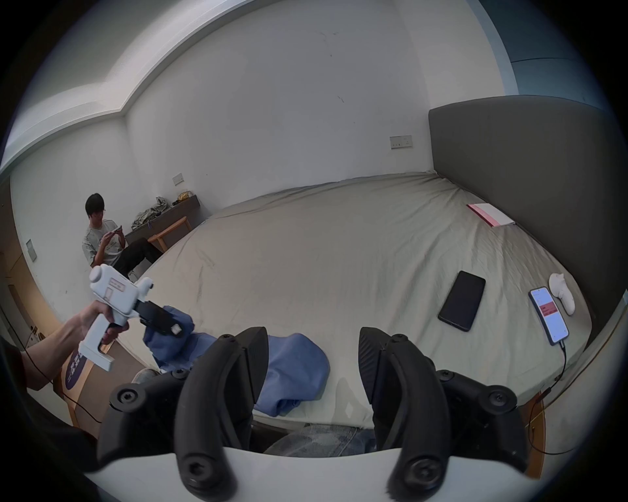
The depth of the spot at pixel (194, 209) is one thousand six hundred forty-five millimetres.
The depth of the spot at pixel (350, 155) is one thousand two hundred seventy-three millimetres.
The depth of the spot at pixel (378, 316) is three hundred fifty-three millimetres.
